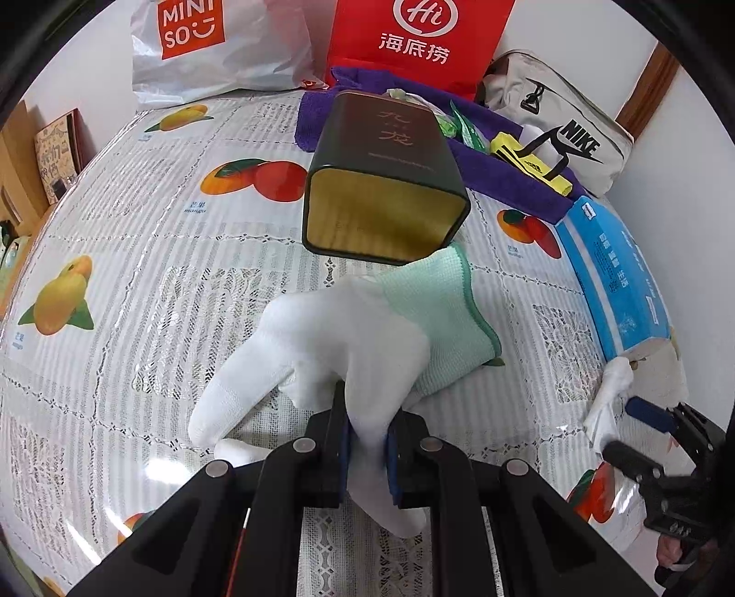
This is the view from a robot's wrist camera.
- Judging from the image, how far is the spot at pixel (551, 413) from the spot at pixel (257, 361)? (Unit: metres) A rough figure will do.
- About 0.17 m.
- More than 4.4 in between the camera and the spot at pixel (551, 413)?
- Yes.
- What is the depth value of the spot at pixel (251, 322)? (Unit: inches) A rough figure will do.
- About 5 in.
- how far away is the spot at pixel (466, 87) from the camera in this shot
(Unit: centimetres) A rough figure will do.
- About 29 cm.
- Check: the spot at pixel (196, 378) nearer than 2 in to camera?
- No.
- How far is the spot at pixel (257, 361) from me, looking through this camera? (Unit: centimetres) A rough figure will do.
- About 11 cm.
